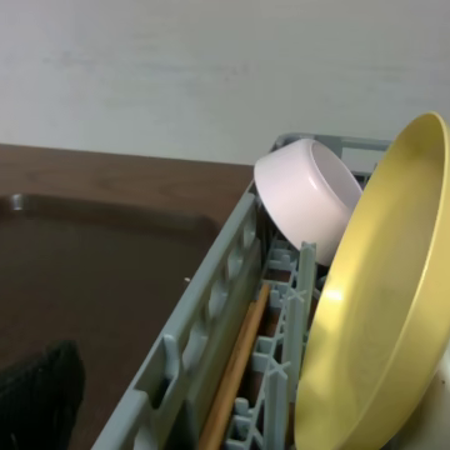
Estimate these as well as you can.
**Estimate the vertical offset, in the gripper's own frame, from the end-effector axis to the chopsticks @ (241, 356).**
12.7 cm down

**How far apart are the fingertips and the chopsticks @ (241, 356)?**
19.2 cm

